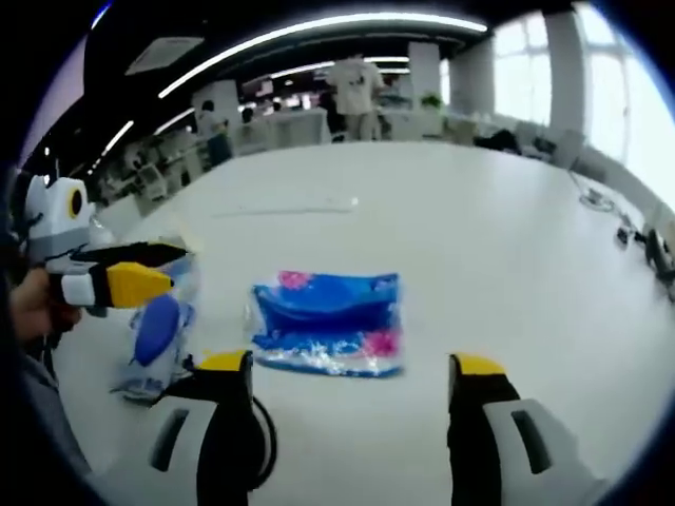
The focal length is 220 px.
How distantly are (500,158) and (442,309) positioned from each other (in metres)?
0.755

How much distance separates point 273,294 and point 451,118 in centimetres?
324.8

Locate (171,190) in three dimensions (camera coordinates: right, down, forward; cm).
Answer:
(-251.7, -95.4, 235.3)

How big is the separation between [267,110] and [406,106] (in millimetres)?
3415

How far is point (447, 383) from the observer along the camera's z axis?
0.145 meters

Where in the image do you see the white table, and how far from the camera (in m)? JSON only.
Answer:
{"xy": [475, 232], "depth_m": 0.293}

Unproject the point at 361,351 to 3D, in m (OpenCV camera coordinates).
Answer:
(0.011, 0.077, 0.172)

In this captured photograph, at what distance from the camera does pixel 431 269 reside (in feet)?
0.805

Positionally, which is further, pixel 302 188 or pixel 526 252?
pixel 302 188

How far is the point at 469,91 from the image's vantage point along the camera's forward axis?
335.8cm

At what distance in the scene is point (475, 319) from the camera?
0.185 meters

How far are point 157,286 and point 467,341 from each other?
24.3cm

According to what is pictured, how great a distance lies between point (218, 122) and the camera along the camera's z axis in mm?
2535

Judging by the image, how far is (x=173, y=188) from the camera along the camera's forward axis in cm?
240.0

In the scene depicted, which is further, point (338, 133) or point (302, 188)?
point (338, 133)

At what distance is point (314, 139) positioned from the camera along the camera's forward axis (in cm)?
153.0

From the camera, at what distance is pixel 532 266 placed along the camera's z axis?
226 mm

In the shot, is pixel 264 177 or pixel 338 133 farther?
pixel 338 133
